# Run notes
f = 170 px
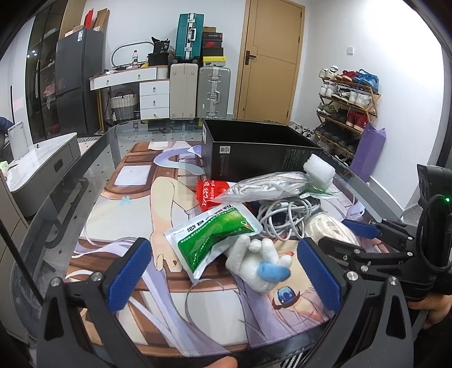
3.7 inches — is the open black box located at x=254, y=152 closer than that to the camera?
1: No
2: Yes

1

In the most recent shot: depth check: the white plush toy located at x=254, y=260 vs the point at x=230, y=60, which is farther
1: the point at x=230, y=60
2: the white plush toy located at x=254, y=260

1

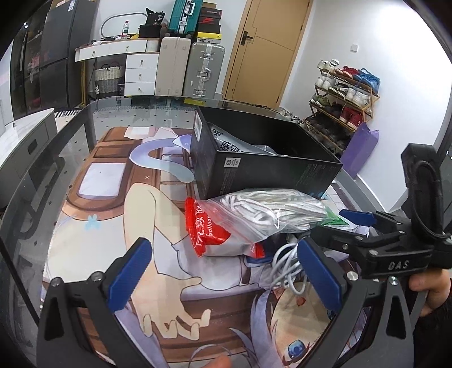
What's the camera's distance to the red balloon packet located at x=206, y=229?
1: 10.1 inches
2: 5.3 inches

2

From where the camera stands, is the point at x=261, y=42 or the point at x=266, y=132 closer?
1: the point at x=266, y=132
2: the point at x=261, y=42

1

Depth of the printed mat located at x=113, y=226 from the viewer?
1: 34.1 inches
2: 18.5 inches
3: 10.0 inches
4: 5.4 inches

4

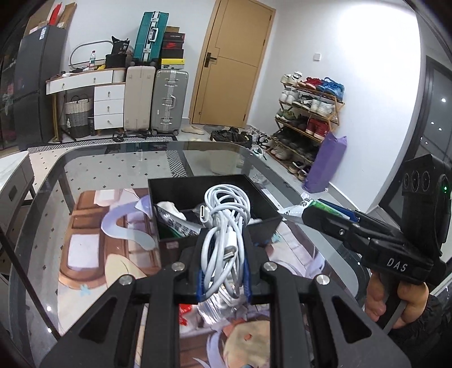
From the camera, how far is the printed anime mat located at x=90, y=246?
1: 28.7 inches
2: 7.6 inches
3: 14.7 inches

2

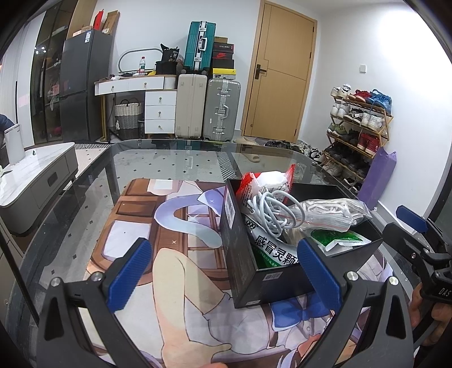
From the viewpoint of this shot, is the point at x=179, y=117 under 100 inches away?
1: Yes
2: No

1

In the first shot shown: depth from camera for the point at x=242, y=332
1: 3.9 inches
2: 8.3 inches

1

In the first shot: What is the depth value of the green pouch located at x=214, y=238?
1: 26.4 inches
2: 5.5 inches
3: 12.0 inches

2

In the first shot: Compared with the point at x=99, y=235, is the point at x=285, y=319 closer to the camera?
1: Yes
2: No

1

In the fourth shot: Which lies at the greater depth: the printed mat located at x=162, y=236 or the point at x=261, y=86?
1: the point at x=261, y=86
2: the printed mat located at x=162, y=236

1

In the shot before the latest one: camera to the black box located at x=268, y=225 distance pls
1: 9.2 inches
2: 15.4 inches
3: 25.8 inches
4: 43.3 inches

1

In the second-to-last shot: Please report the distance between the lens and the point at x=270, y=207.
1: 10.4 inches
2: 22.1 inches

1

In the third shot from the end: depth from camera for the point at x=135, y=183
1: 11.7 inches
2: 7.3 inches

2

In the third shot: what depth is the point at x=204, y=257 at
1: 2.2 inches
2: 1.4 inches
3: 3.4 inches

3

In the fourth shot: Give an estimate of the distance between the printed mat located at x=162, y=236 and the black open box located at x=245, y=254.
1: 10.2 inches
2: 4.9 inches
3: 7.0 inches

2

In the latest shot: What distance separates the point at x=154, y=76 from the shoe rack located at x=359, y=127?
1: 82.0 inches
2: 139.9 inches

1

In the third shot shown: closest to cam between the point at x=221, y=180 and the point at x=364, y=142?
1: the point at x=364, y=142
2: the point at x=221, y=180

2

